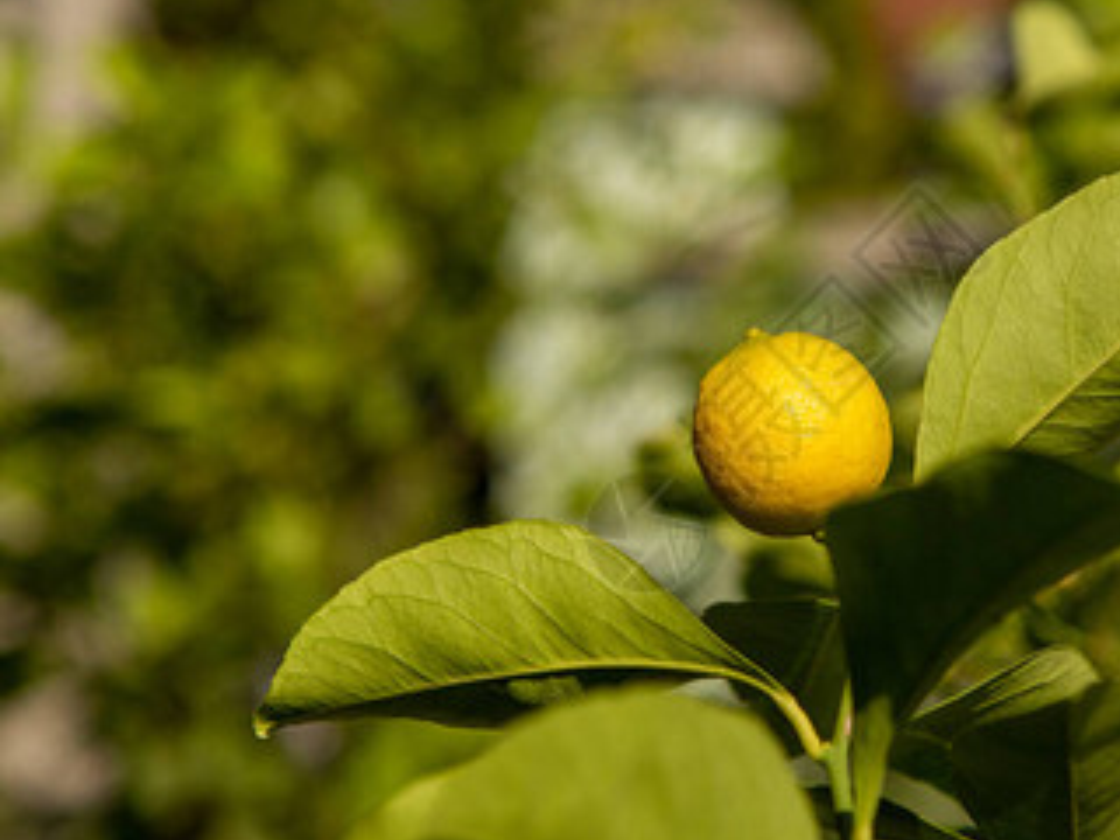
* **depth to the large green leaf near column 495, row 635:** 37.0 cm.
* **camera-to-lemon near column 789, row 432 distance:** 37.6 cm.
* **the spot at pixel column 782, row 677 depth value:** 39.3 cm.
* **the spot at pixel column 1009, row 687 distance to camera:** 37.2 cm.
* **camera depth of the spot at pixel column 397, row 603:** 37.2 cm.
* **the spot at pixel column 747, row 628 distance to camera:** 38.6 cm.
